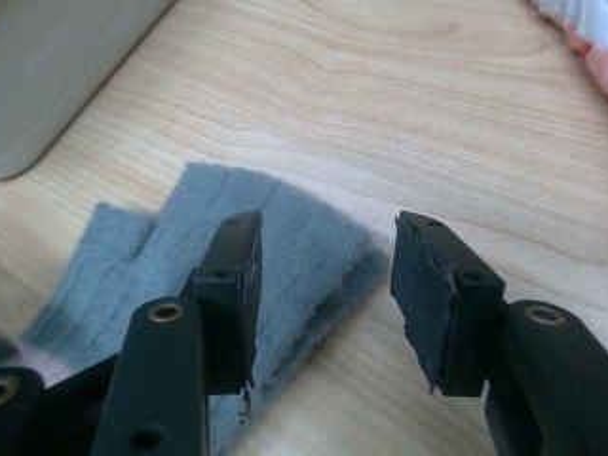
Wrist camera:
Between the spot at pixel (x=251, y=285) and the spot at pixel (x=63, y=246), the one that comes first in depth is the spot at pixel (x=251, y=285).
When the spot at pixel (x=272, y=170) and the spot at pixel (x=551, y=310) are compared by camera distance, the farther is the spot at pixel (x=272, y=170).
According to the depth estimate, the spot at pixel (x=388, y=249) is 16.4 cm from the camera.
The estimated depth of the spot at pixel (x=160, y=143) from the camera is 21.8 cm.
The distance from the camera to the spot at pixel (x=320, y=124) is 19.9 cm.
